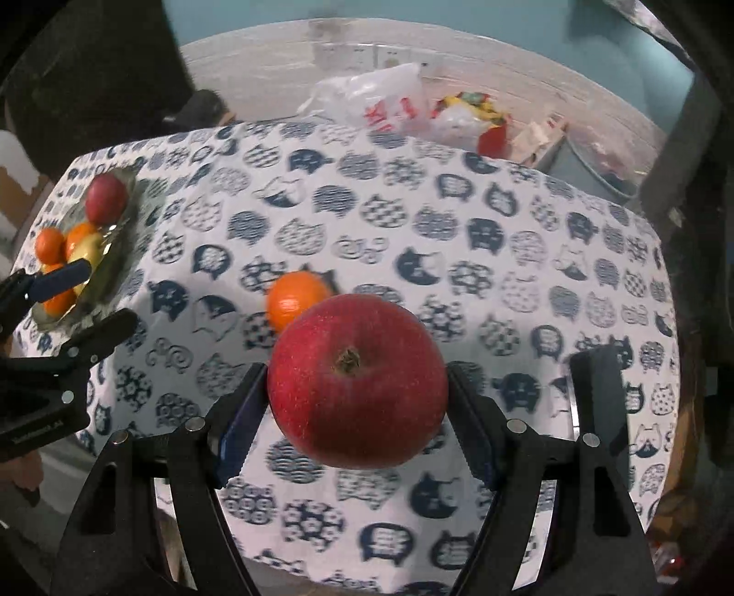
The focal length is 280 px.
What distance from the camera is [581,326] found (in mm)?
203

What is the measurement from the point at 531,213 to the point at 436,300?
0.141 metres

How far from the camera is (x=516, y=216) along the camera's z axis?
237mm

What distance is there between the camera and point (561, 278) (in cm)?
22.2

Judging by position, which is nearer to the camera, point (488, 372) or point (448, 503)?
point (448, 503)

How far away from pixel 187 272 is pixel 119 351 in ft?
0.329

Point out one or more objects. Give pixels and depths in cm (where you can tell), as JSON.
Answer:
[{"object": "loose orange", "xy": [296, 300], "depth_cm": 17.8}, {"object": "glass bowl", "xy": [122, 257]}, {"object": "large red apple", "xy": [358, 381], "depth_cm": 8.0}]

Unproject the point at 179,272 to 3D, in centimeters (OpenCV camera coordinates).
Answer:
(-15.6, -2.2, 21.7)

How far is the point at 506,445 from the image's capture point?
6.4cm

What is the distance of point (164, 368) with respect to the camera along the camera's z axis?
0.624ft

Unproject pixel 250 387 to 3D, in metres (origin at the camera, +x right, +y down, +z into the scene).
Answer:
(-0.038, 0.032, 0.094)

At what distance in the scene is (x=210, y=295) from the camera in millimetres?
218

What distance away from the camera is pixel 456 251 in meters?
0.236

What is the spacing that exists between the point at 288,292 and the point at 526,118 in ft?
2.562

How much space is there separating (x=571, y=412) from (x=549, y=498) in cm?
7.6

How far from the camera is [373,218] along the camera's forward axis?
0.249 metres

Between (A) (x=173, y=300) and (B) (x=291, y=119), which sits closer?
(A) (x=173, y=300)

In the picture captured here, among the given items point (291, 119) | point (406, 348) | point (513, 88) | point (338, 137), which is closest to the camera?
point (406, 348)
